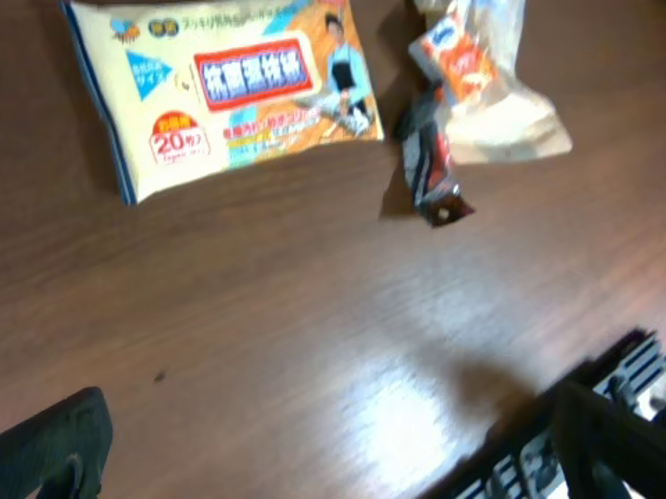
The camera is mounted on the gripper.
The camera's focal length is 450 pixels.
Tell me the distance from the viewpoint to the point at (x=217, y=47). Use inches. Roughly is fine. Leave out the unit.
13
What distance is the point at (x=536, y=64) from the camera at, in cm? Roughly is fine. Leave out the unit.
53
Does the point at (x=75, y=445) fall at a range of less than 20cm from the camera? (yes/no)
yes
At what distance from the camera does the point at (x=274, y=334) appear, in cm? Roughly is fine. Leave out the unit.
37
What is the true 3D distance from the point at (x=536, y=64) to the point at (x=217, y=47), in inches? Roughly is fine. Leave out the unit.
15
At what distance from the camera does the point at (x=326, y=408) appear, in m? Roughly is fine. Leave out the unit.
0.39
